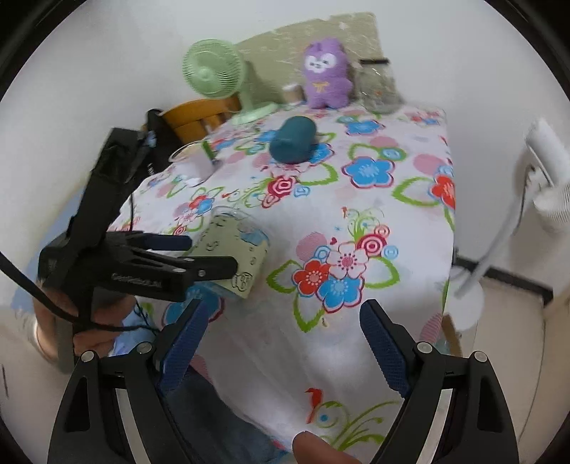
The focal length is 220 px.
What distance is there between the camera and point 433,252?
18.4 centimetres

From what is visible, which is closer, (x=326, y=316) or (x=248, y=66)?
(x=326, y=316)

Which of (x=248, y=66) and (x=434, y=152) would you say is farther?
(x=248, y=66)

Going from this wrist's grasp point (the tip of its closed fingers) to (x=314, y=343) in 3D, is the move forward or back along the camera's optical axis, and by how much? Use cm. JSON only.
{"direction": "forward", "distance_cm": 4.0}

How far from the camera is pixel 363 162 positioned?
31.0 centimetres

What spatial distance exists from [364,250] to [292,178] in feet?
0.565

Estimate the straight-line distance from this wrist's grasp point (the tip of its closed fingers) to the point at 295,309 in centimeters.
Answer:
7.0

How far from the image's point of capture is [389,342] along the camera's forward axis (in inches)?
3.02

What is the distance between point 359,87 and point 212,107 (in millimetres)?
673

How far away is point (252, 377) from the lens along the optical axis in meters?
0.163

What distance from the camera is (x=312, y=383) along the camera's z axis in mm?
148

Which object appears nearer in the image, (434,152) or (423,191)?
(423,191)

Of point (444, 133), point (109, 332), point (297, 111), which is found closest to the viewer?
point (109, 332)

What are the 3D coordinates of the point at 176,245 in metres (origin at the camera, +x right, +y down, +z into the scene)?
(-0.129, 0.002, 0.245)

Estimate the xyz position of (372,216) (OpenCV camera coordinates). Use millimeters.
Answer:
(103, -32, 237)

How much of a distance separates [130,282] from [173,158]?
38.5 centimetres

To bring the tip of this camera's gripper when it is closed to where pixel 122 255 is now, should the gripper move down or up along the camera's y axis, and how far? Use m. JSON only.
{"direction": "up", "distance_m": 0.028}

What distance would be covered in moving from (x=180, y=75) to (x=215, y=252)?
1.078 m

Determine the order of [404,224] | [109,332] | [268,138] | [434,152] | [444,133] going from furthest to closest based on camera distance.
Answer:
1. [268,138]
2. [444,133]
3. [434,152]
4. [404,224]
5. [109,332]

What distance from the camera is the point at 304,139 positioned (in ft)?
1.101

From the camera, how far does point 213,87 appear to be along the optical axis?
51.7 cm

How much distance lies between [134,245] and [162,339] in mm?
164

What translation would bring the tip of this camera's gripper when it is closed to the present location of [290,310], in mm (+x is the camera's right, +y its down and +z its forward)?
(5, 25, 66)

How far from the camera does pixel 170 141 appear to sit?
3.347 ft

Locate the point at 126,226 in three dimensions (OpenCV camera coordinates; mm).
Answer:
(-384, -43, 435)

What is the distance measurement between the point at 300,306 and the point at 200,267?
0.096 metres

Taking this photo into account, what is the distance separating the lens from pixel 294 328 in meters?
0.183
